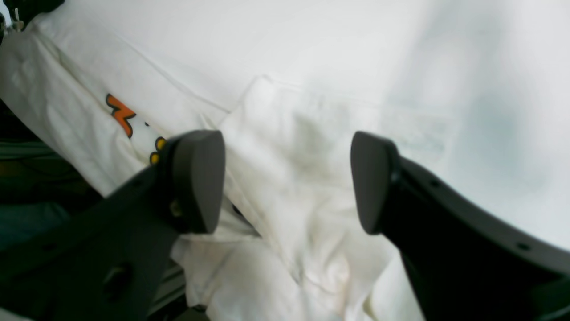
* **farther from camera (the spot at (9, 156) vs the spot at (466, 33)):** the spot at (9, 156)
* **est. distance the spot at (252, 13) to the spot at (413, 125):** 21 cm
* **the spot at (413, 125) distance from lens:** 23 cm
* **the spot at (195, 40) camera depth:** 28 cm
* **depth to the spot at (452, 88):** 22 cm
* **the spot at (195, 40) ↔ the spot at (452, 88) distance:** 28 cm
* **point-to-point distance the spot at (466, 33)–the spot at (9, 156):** 136 cm
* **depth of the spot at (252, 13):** 27 cm
